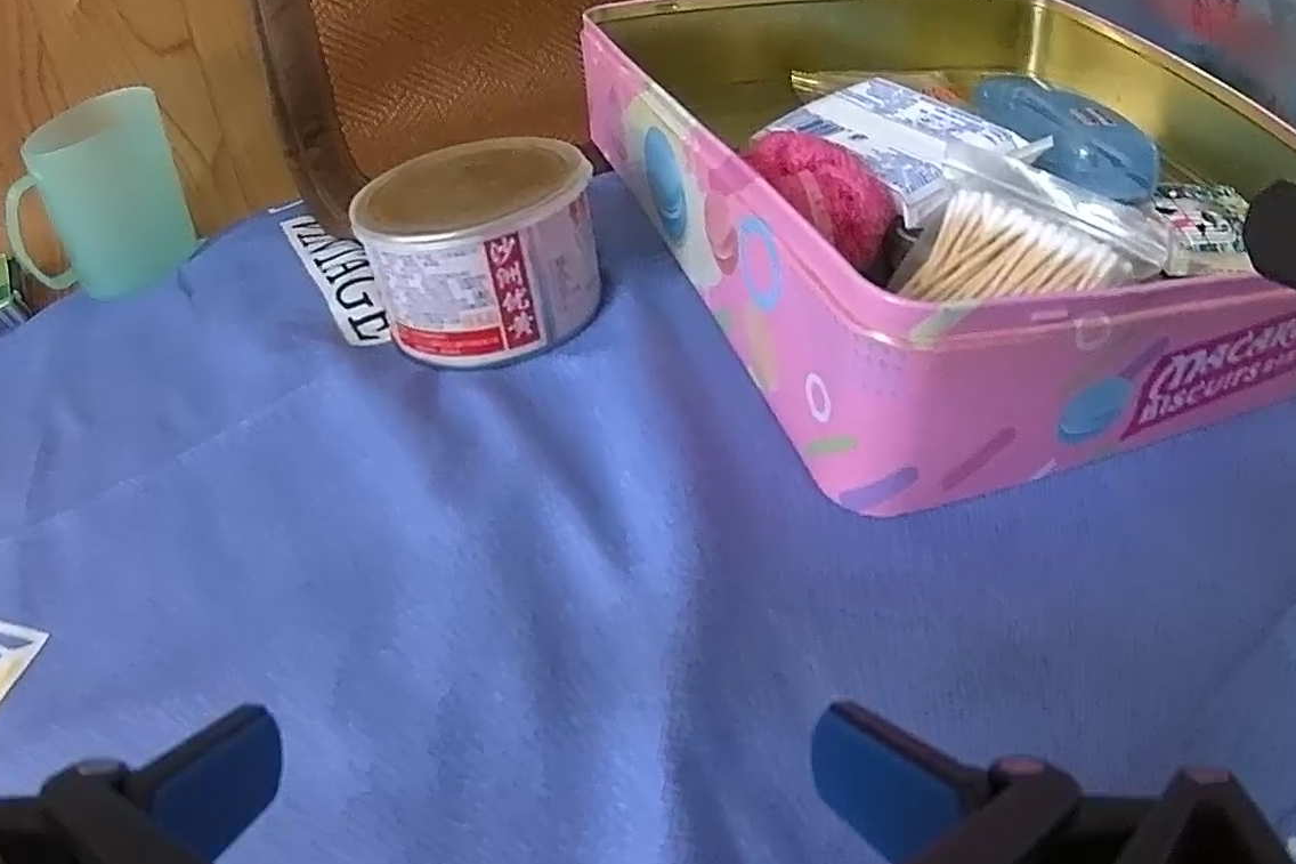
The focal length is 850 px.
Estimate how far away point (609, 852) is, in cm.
16.7
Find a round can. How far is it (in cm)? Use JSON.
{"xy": [477, 251], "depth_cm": 25.3}
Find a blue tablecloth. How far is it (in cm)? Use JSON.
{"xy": [494, 576], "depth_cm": 22.0}
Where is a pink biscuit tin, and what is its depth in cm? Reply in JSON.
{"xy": [996, 405], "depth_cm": 19.3}
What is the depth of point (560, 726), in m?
0.189
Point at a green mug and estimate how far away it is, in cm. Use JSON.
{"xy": [106, 194], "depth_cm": 36.8}
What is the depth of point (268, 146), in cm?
46.9
